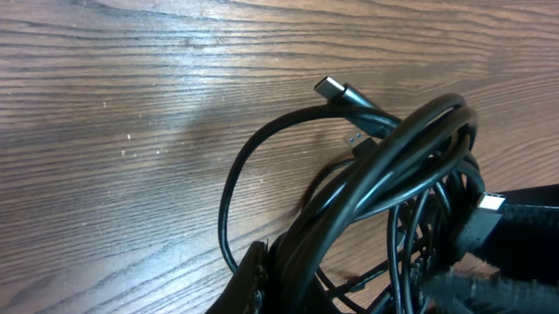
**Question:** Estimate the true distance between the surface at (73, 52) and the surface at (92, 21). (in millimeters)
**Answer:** It comes to 20 mm.

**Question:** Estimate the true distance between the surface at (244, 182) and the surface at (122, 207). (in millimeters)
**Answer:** It comes to 84 mm.

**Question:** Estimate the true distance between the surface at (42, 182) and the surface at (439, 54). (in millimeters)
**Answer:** It comes to 336 mm.

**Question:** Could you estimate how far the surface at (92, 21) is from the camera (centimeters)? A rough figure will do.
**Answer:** Close to 16 cm.

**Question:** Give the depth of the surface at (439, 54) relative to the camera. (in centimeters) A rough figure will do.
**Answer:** About 28 cm.

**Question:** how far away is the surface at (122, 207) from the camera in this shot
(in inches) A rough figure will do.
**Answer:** Around 7 in.

